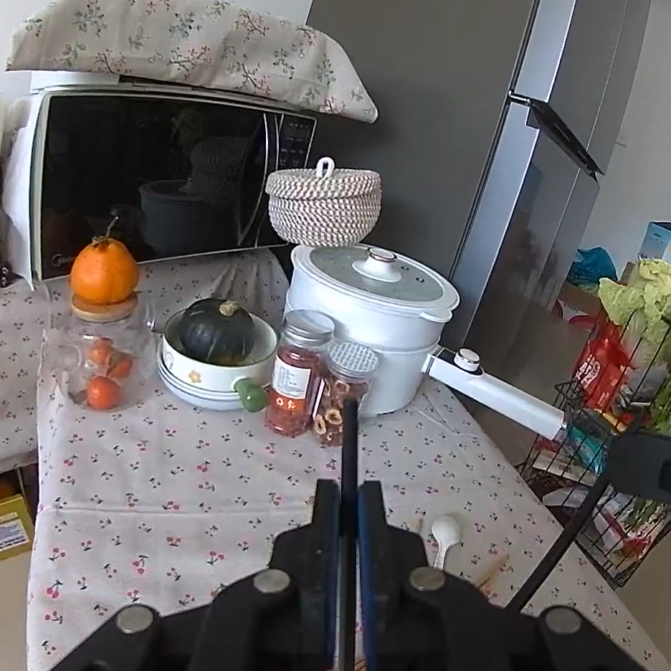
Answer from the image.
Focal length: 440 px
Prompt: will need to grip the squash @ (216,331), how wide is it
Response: I'd say 9.8 centimetres.

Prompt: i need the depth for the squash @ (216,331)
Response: Maybe 51.2 centimetres.

